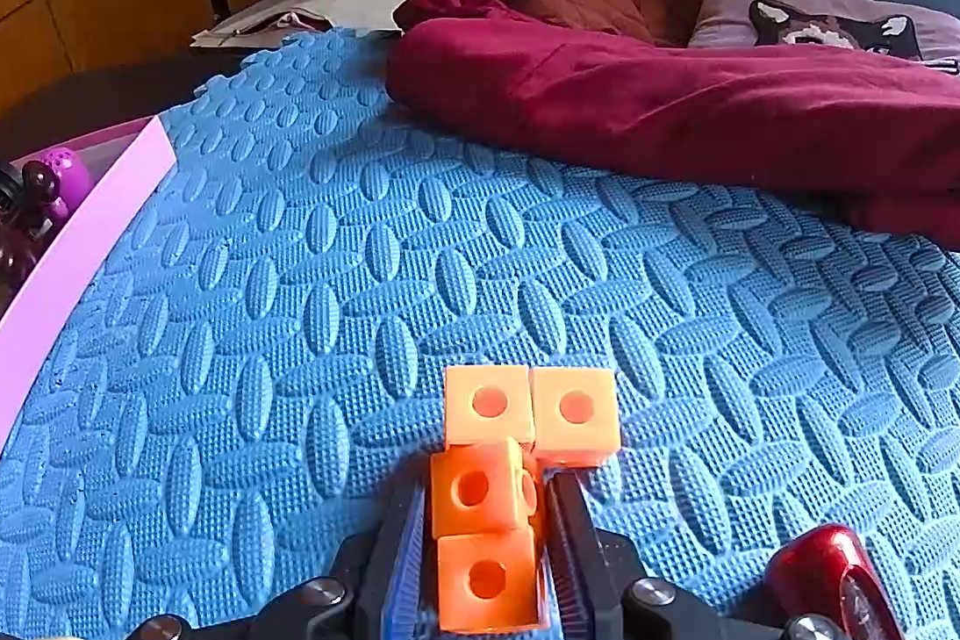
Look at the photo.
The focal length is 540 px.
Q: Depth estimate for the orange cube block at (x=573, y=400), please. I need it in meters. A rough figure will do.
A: about 0.12 m
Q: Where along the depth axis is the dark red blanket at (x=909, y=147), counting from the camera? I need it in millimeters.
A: about 147 mm
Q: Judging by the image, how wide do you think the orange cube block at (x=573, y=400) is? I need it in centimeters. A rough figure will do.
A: about 2 cm
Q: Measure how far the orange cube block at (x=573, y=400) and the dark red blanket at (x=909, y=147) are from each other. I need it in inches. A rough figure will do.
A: about 7 in
